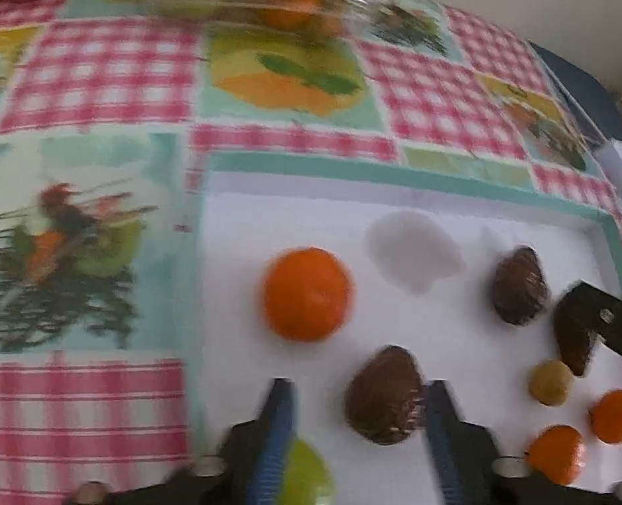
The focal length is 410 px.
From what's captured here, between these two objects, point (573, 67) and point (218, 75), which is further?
point (573, 67)

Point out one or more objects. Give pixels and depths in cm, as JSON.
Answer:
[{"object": "brown scaly fruit", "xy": [384, 403], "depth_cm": 14.7}]

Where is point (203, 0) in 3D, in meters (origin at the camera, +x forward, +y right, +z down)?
(0.227, -0.075, -0.168)

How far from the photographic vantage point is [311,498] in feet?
0.392

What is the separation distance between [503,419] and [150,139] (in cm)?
24.3

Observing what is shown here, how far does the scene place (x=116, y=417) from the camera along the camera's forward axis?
146 mm

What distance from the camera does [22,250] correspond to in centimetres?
16.3

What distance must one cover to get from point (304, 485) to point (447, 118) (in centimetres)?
25.7

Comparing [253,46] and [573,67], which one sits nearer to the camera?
[253,46]

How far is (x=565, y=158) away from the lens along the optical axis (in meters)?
0.308

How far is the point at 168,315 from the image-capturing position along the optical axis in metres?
0.172

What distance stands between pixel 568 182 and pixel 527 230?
0.089m

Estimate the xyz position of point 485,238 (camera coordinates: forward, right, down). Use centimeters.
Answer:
(23.8, 10.9, -1.0)

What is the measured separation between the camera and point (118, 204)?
0.186m

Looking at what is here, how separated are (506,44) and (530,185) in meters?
0.236

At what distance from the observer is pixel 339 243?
20.7 cm

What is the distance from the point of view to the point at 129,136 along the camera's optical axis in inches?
7.89

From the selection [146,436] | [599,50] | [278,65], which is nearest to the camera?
[146,436]
